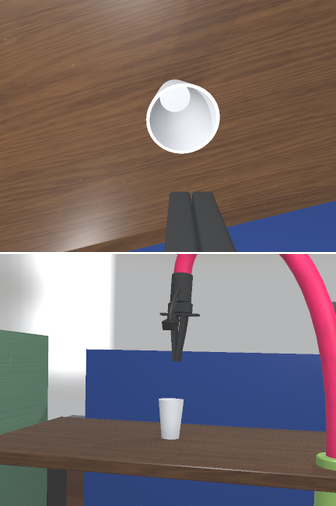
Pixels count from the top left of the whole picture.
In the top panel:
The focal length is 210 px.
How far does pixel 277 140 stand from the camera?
12.88 inches

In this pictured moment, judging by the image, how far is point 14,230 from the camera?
365 mm

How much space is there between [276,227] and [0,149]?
0.711 metres

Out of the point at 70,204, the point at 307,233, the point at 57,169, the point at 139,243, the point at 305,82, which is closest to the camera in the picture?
the point at 305,82

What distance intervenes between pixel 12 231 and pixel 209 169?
358 mm

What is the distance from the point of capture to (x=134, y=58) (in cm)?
27.7

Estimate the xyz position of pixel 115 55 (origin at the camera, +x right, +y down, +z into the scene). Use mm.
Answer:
(-69, -92, 274)

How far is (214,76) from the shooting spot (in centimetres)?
28.9

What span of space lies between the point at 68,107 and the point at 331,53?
0.370m

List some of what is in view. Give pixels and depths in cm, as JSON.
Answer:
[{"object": "cup", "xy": [182, 117], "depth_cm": 27.9}]

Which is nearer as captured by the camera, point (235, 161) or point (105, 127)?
point (105, 127)

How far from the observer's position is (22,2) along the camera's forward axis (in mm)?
250

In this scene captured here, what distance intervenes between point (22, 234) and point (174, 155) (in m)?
0.306

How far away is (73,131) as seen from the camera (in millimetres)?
307

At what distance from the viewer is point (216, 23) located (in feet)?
0.874

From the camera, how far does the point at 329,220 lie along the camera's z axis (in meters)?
0.604

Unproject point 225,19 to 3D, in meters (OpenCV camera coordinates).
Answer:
(0.074, -0.136, 0.265)
